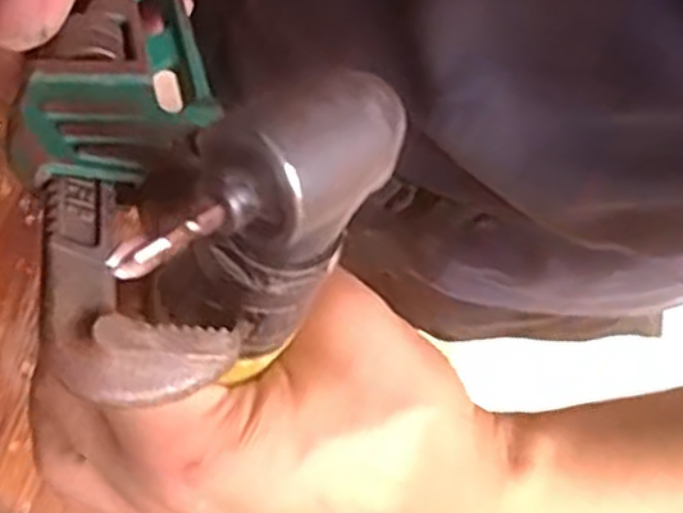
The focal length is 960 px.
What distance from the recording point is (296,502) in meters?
0.265

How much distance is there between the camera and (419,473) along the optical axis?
27.3 cm

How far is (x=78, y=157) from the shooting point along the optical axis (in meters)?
0.240

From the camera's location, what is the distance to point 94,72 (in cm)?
25.2

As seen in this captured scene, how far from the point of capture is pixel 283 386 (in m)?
0.264

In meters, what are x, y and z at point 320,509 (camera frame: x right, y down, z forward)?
(-0.007, 0.070, 0.269)

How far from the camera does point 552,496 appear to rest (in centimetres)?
27.7

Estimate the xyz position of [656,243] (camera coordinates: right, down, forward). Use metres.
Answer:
(0.109, -0.005, 0.370)

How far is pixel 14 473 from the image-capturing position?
1.555ft

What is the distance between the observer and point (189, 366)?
0.746 ft

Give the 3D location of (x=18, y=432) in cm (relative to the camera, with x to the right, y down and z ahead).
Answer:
(-16.7, 9.1, 47.7)

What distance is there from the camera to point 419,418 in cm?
27.2
